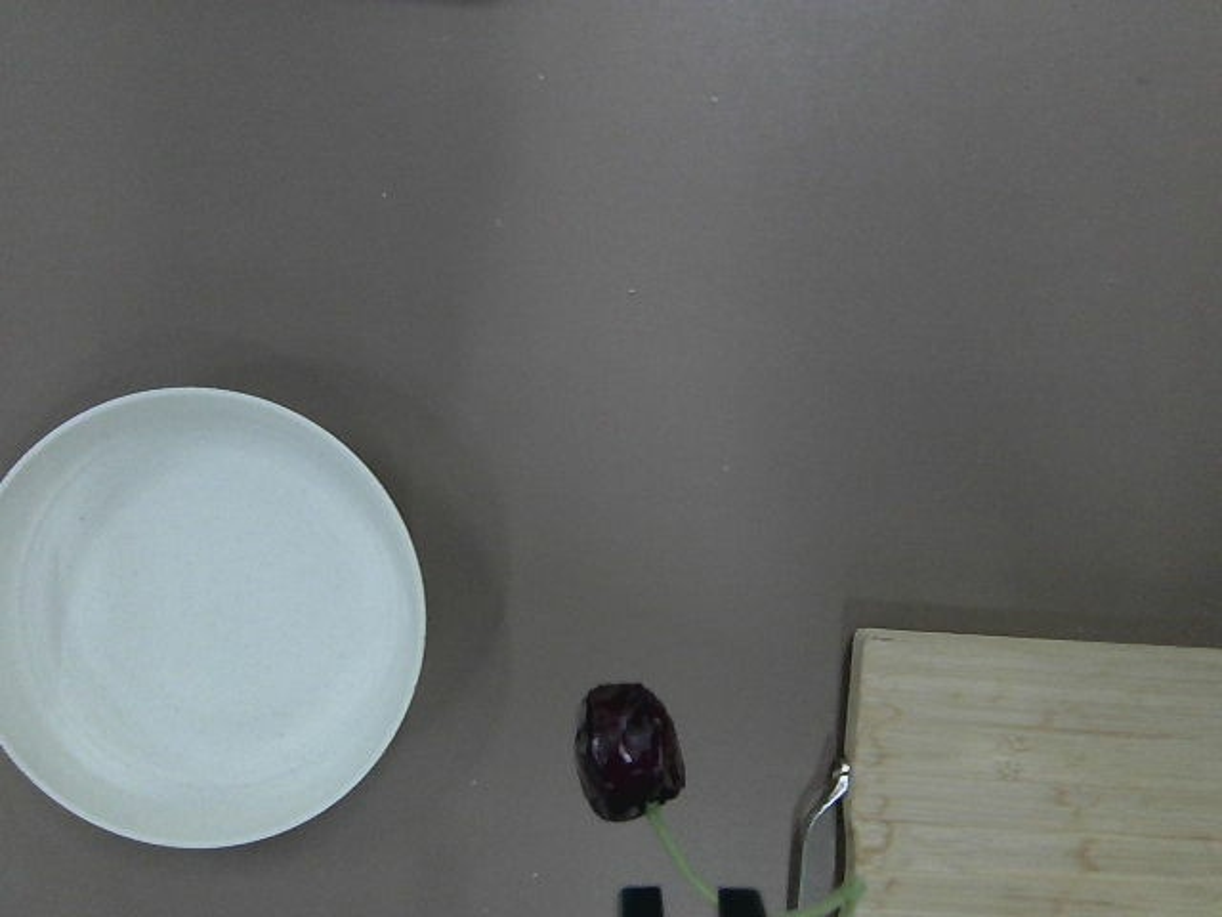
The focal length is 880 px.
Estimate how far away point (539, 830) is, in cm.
41.4
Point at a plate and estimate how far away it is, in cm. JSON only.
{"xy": [214, 593], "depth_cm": 40.3}
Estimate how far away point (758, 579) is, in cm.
41.3
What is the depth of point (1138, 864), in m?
0.406
